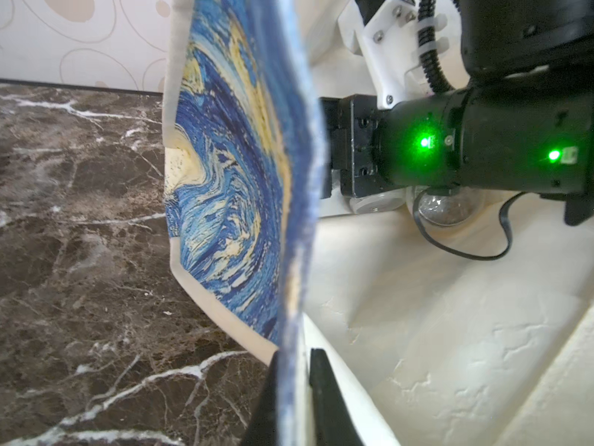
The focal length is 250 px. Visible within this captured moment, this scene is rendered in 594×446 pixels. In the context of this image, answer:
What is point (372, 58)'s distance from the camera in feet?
0.57

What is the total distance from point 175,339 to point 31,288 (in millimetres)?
137

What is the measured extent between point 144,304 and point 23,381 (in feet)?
0.30

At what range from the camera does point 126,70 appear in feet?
1.29

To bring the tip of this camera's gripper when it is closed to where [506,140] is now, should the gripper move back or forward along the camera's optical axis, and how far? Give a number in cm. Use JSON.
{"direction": "forward", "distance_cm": 2.0}

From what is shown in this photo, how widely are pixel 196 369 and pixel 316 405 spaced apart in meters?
0.19

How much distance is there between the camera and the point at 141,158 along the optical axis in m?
0.32

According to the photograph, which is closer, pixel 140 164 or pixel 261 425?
pixel 261 425

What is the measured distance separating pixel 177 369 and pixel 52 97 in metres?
0.39

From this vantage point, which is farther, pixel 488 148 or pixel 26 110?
pixel 26 110

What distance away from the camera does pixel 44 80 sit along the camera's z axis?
14.97 inches

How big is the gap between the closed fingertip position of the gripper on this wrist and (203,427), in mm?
167

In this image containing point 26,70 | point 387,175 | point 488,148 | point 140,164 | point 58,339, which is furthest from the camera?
point 26,70

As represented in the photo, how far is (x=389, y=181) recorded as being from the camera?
0.589ft

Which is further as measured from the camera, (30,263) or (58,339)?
(30,263)

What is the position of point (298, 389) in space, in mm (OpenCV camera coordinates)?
(0, 45, 72)

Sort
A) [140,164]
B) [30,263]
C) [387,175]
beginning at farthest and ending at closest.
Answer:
[140,164], [30,263], [387,175]

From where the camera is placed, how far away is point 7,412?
0.18m

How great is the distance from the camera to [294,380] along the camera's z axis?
0.240 ft

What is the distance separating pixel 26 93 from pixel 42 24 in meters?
0.09

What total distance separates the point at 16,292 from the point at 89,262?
2.16 inches

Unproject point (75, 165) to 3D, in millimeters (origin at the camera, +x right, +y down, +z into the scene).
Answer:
(-266, -65, 299)

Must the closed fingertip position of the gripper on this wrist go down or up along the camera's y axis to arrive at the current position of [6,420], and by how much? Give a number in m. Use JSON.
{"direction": "down", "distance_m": 0.084}

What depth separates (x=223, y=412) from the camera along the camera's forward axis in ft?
0.69

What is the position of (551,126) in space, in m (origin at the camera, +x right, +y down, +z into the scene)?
(0.108, -0.038, 0.105)

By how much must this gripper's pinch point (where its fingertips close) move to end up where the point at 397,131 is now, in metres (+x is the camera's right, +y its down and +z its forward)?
(0.063, -0.105, 0.063)

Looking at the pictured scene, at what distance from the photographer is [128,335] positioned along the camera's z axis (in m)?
0.22
